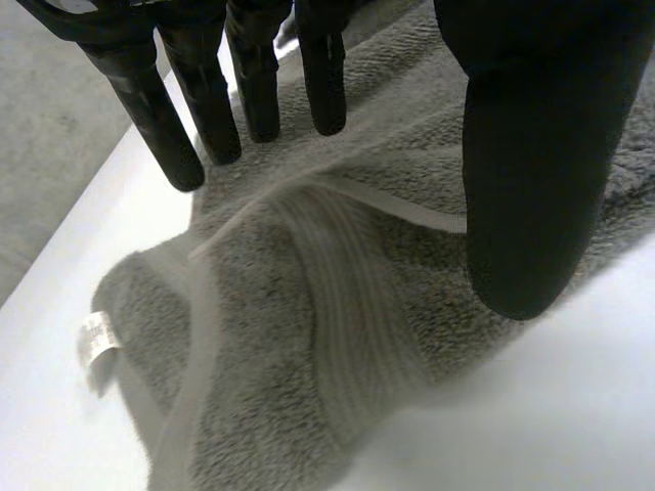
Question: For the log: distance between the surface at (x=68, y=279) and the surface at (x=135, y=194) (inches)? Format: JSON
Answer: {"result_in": 4.5}

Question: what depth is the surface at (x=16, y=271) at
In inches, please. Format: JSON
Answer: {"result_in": 20.7}

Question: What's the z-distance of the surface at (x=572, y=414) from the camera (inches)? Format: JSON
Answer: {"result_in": 6.1}

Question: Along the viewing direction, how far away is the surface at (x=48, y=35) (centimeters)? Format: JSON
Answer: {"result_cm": 59.5}

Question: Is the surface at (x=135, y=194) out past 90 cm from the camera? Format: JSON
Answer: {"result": false}

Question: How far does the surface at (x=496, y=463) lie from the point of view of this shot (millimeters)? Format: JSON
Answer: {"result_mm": 156}

